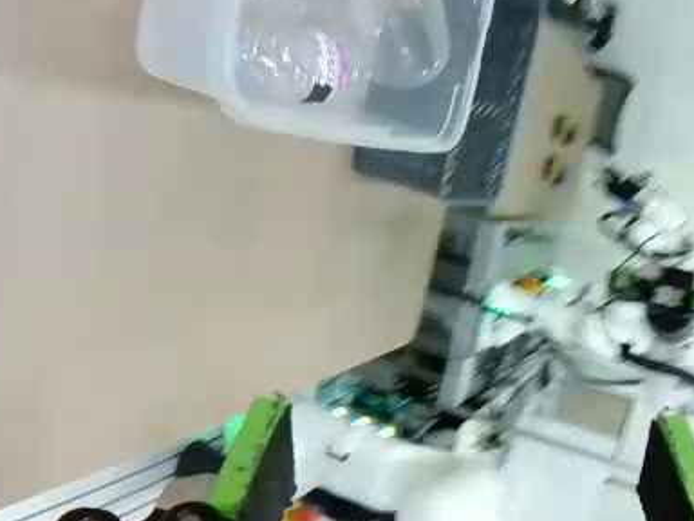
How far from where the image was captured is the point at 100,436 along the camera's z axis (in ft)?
2.004

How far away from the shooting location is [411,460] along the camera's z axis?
3.014ft

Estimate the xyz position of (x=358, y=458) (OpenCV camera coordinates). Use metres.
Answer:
(0.013, 0.287, 0.925)

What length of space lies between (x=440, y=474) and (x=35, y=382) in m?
0.568

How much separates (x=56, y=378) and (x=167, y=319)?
0.166 metres

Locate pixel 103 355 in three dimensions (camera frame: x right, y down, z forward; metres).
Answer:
(-0.237, 0.090, 0.603)

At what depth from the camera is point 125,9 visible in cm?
53.7

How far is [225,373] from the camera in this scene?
0.807 meters

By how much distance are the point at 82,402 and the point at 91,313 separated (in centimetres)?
8.6

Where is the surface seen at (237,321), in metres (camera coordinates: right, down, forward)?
(-0.137, 0.075, 0.808)

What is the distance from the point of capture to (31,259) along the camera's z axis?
0.500m

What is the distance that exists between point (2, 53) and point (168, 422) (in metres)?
0.443

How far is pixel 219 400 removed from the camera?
0.796 m

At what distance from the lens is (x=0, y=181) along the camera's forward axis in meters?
0.457

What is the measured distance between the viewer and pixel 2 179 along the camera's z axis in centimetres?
45.8

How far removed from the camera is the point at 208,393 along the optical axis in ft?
2.544
